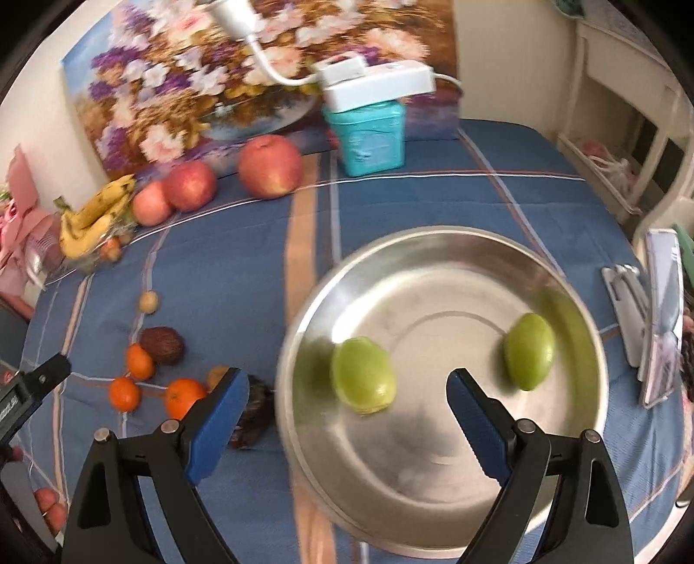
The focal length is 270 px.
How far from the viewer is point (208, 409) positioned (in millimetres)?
76

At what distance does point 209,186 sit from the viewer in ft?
0.977

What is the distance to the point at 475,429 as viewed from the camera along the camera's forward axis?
0.080m

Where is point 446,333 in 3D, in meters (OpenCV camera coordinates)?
(0.075, 0.026, 0.188)

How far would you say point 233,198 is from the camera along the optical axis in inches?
12.11

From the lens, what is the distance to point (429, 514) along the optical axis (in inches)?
4.83

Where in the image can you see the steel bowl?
(433, 520)

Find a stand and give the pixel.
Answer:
(659, 320)

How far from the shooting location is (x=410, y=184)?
0.268 metres

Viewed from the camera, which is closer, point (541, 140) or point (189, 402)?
point (189, 402)

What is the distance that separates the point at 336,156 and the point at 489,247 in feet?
0.775

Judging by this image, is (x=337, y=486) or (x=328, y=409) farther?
(x=328, y=409)

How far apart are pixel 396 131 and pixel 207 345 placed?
286 mm

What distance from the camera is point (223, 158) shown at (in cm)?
32.2

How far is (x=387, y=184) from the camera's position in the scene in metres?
0.272

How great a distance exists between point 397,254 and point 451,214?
0.090 meters

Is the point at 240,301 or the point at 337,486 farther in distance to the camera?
the point at 240,301

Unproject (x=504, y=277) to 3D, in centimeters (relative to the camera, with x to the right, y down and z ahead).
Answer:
(12.9, -1.7, 19.0)

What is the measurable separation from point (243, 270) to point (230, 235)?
0.185ft
